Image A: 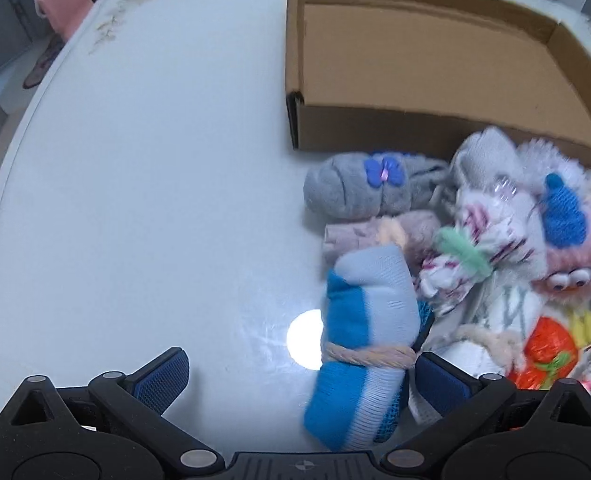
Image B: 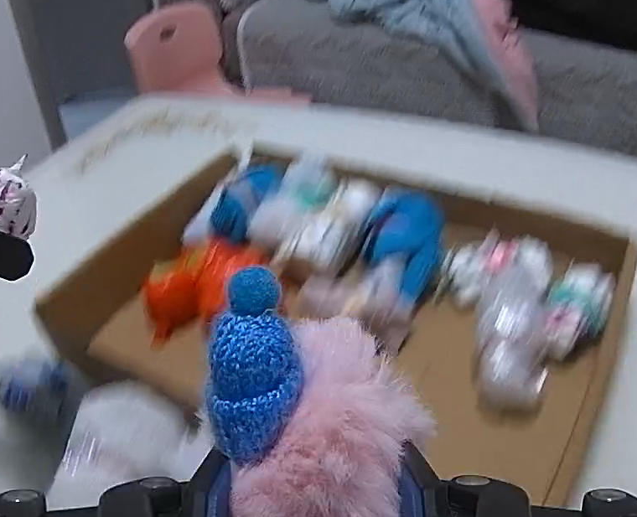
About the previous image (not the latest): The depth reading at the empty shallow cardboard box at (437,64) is 26.5 cm.
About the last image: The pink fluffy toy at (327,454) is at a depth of 11.5 cm.
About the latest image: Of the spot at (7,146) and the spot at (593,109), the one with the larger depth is the spot at (7,146).
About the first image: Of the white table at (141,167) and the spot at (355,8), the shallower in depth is the white table at (141,167).
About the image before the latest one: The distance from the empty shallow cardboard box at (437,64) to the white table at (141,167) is 25.6 cm.
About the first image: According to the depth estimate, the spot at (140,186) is 22.4 cm from the camera.
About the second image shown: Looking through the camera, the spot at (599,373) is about 26.9 cm away.
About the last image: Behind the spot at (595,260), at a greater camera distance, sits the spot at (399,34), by 80.0 cm.
